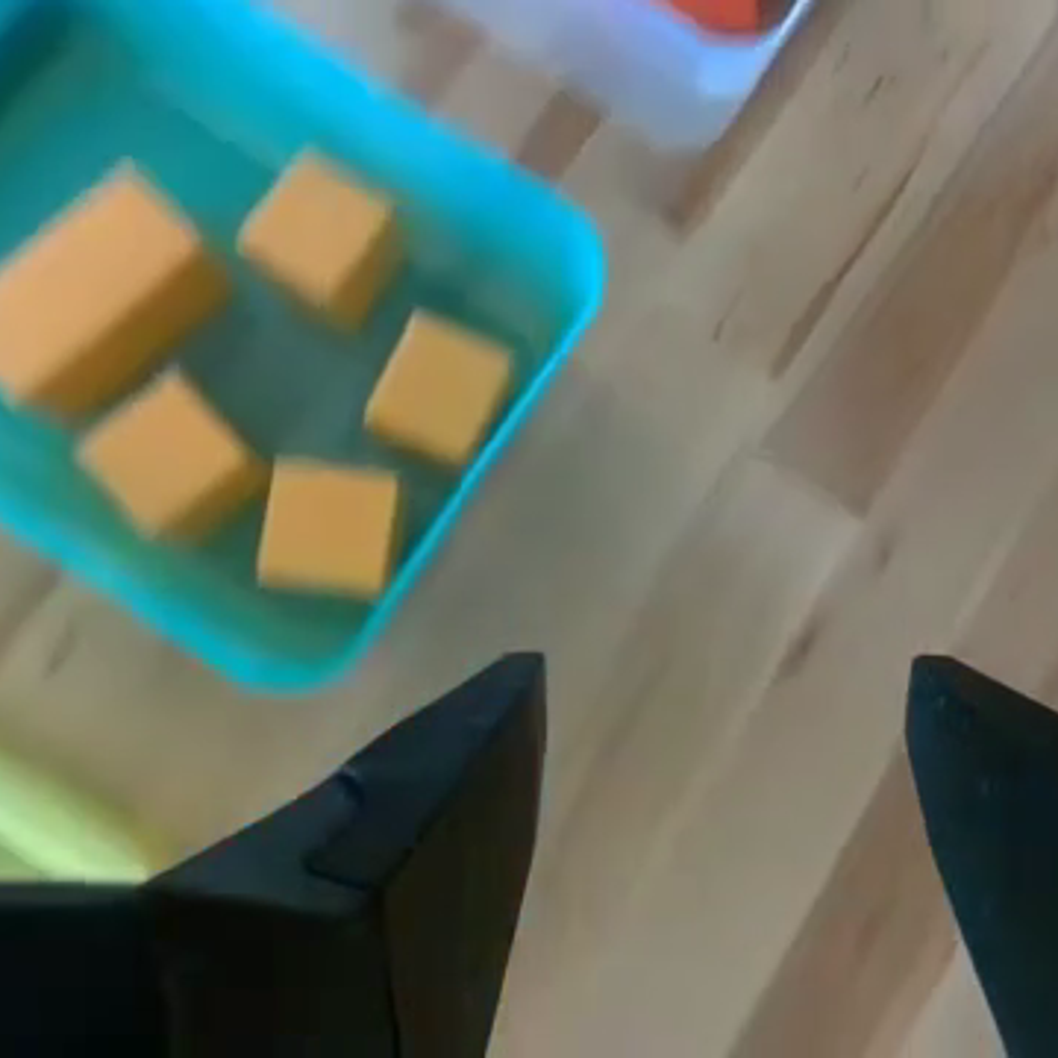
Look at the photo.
[request] Let's figure out how wide the orange block at (168,459) is.
[reply] around 3.7 centimetres
[request] Need depth of the orange block at (168,459) from the camera.
[reply] around 23.4 centimetres
